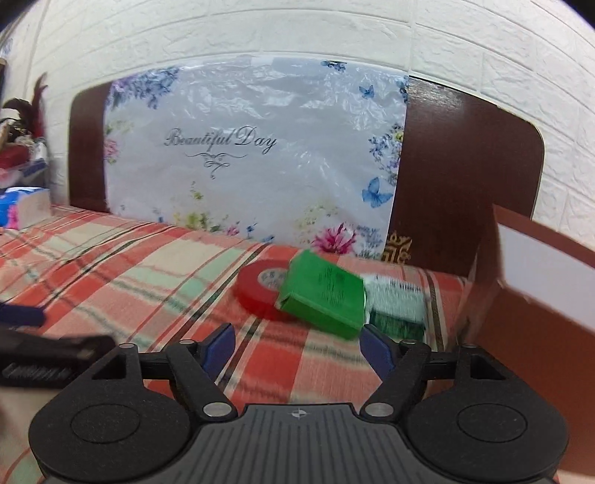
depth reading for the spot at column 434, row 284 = 27.8 centimetres.
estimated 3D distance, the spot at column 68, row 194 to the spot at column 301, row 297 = 57.7 centimetres.
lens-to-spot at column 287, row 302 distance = 18.7 centimetres.
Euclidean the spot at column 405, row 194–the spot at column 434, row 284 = 11.0 centimetres.
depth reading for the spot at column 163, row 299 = 20.6 centimetres.
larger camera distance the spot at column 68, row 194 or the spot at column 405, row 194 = The spot at column 68, row 194.
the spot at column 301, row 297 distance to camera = 18.5 centimetres.
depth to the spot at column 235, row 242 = 31.8 centimetres.
